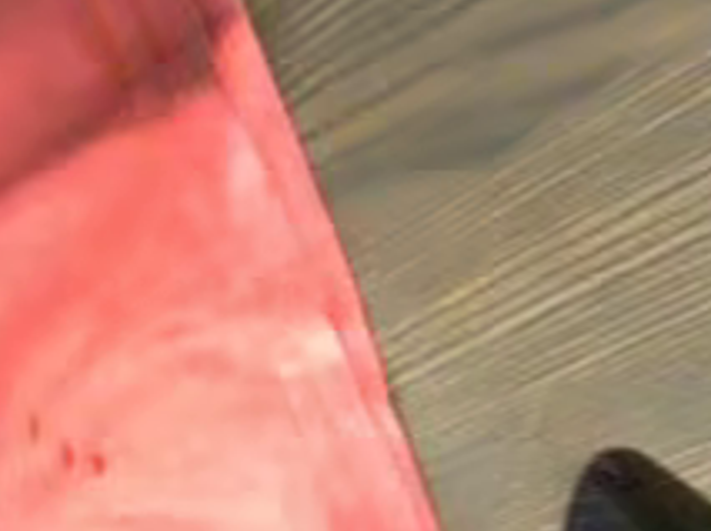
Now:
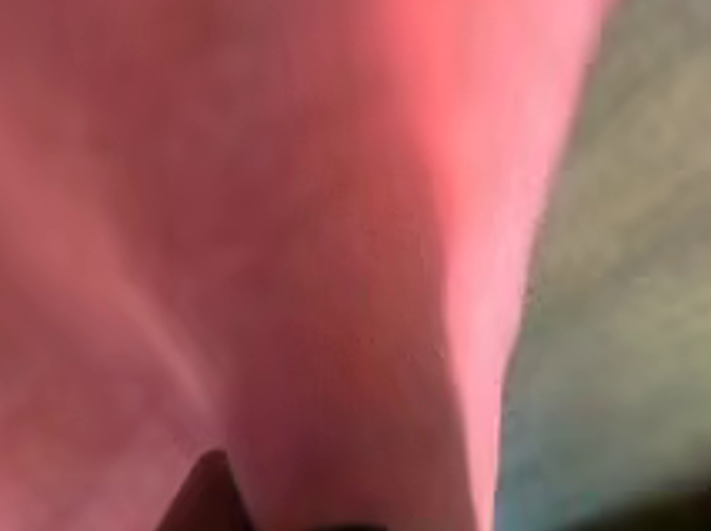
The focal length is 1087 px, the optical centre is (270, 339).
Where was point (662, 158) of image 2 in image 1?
out of view
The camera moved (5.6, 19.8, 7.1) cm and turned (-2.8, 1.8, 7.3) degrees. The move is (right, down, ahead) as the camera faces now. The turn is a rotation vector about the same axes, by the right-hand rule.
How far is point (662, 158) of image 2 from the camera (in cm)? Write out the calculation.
Same point in image 1: out of view, so can't triangulate
Depth by eye ≈ 20.1 cm
